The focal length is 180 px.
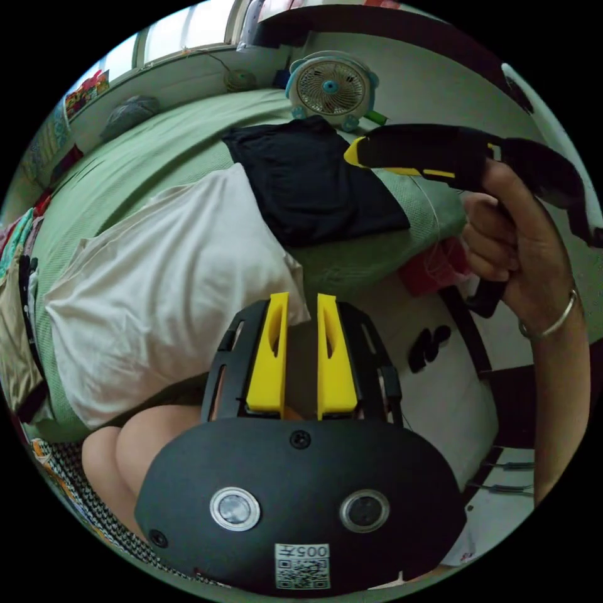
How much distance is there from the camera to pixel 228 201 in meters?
0.27

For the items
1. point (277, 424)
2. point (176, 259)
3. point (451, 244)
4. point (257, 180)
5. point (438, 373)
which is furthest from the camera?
point (438, 373)

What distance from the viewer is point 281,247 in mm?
263

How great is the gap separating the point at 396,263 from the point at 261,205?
310 mm

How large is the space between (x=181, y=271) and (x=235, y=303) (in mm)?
102

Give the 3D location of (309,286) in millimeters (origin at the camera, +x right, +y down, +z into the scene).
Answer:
(7, -34, 286)

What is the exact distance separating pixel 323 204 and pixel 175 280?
0.894 ft

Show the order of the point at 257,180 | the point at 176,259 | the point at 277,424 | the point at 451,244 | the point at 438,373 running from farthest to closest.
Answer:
the point at 438,373 → the point at 451,244 → the point at 257,180 → the point at 176,259 → the point at 277,424

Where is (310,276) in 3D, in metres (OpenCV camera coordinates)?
(0.008, -0.049, 0.280)

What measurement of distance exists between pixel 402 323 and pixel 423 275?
0.29m

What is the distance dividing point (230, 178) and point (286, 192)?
128 millimetres

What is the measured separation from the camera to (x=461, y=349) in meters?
0.94

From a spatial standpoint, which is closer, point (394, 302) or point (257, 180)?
point (257, 180)

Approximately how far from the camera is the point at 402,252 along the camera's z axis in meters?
0.36

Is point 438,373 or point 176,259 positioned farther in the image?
point 438,373

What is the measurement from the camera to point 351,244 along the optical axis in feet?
0.99

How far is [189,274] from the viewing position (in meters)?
0.23

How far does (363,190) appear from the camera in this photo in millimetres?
316

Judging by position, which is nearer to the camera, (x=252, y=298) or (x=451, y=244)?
(x=252, y=298)

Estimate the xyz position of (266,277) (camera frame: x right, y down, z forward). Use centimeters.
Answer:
(-5.7, -4.3, 25.3)

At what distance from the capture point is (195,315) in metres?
0.23

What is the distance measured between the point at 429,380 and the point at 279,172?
1.21m

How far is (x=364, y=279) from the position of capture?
337mm
